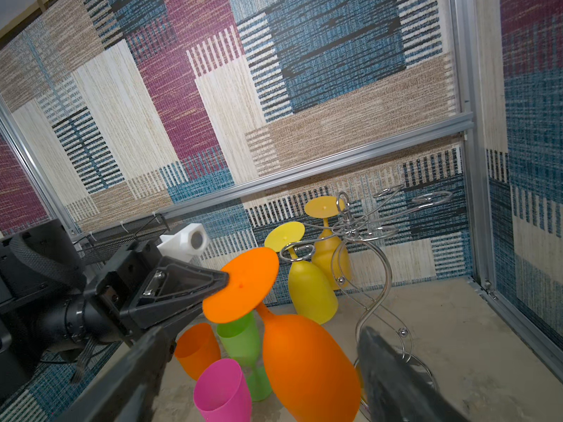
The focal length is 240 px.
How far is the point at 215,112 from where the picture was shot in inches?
23.66

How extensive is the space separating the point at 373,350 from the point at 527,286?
67.2 cm

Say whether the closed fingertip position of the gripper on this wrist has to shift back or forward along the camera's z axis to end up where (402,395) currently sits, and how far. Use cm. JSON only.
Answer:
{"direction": "back", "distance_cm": 2.4}

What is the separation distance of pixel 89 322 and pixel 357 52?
63.7 centimetres

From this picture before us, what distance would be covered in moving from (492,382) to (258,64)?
733 millimetres

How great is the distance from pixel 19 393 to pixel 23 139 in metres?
0.695

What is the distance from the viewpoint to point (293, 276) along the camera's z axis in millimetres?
442

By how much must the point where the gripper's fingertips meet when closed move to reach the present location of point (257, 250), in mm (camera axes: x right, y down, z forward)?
(-17, -13, 137)

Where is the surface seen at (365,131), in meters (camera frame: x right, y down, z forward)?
(0.200, -0.181, 0.594)

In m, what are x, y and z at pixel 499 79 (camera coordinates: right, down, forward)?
(0.389, -0.222, 0.461)

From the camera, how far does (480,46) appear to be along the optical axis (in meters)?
0.485

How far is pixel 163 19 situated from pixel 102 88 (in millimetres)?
245

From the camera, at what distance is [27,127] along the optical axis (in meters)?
0.671

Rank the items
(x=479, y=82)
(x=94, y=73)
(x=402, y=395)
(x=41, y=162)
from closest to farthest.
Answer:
1. (x=402, y=395)
2. (x=479, y=82)
3. (x=94, y=73)
4. (x=41, y=162)

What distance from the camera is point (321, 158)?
0.585 m

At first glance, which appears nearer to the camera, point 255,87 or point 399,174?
point 255,87

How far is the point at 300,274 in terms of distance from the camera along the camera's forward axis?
0.436 metres

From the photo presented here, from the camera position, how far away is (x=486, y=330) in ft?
1.712

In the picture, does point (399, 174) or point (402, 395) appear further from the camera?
point (399, 174)

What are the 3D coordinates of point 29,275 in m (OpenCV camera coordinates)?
(-0.237, 0.057, 0.203)

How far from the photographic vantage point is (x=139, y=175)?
688mm

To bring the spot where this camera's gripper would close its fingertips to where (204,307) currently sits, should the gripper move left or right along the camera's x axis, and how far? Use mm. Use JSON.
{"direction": "left", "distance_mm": 60}

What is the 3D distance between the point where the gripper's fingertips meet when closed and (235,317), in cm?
8.7

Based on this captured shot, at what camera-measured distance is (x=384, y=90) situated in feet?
1.840

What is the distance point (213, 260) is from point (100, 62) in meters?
0.607

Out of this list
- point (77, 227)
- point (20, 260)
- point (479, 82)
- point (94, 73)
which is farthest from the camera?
point (77, 227)
